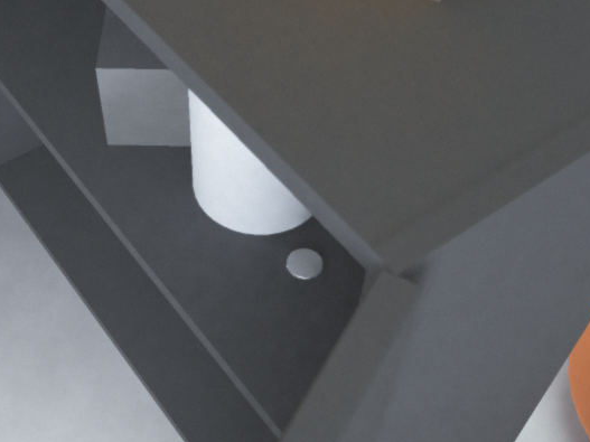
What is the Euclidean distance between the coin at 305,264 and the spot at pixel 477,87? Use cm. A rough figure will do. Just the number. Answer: 19
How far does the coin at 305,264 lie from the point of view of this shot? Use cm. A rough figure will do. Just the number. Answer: 48
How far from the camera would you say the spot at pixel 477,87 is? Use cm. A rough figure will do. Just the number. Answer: 31
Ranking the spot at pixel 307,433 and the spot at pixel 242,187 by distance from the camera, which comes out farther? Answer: spot at pixel 242,187
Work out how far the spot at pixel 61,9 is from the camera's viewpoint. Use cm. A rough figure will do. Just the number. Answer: 61
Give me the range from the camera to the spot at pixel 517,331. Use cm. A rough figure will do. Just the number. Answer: 40
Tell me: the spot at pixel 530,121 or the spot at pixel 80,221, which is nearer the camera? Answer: spot at pixel 530,121
